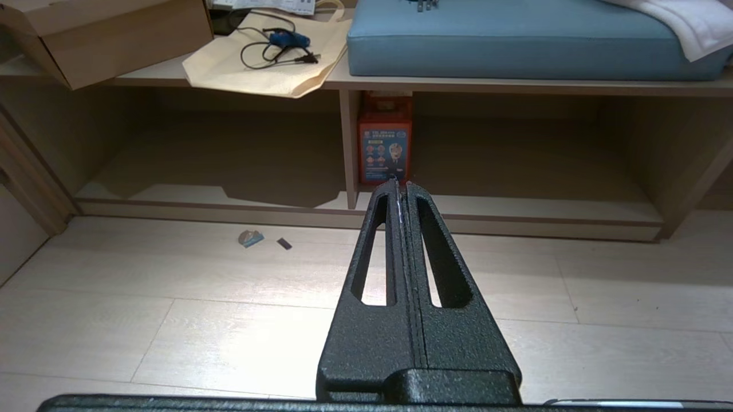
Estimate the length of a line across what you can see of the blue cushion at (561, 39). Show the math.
True size ≈ 60.3 cm
Opposite edges: (348, 36), (678, 41)
Apparent size = √((678 - 348)² + (41 - 36)²) = 330 px
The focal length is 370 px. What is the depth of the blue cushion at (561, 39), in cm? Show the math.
Depth = focal length · true size / apparent size = 370 · 60.3 / 330 = 67.6 cm
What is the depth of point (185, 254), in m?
0.96
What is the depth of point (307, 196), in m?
0.99
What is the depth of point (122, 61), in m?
0.75
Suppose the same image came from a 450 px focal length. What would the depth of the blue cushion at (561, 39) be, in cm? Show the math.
Depth = focal length · true size / apparent size = 450 · 60.3 / 330 = 82.2 cm
